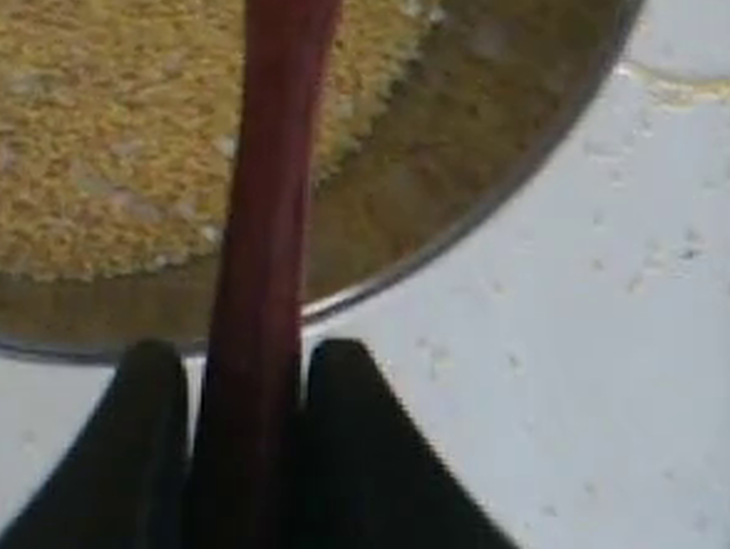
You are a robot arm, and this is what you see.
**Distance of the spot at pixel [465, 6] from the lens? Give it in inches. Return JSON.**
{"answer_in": 7.6}

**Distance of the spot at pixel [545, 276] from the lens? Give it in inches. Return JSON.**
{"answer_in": 10.6}

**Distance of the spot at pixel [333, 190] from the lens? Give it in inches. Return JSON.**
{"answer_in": 7.8}

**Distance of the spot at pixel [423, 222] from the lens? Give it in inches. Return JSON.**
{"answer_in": 7.2}

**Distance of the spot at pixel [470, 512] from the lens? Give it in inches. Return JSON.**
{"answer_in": 3.6}

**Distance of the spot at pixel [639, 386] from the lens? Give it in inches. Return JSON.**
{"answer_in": 11.5}

